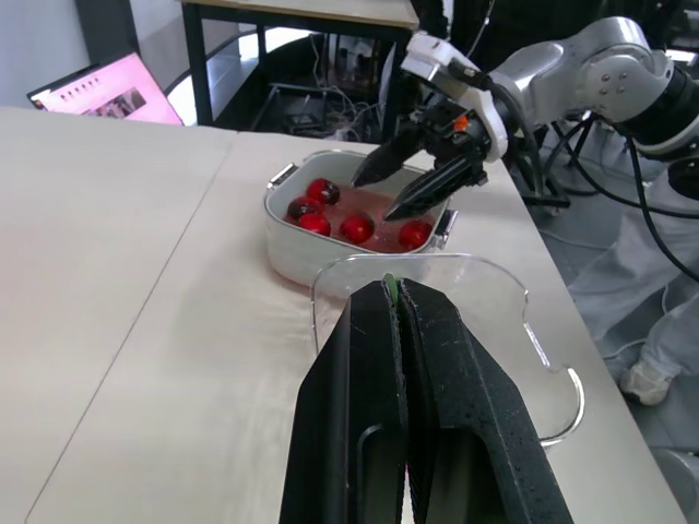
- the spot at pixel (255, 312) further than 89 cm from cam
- no
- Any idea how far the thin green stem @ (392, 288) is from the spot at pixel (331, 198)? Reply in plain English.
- The direct distance between the thin green stem @ (392, 288) and the spot at pixel (331, 198) works out to 33.8 cm.
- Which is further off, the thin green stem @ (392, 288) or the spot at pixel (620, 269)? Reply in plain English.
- In this photo, of the thin green stem @ (392, 288) and the spot at pixel (620, 269), the more distant one is the spot at pixel (620, 269).
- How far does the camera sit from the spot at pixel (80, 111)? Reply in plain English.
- The spot at pixel (80, 111) has a depth from the camera of 82.2 cm.
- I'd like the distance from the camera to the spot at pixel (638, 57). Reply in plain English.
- The distance between the camera and the spot at pixel (638, 57) comes out to 29.4 cm.
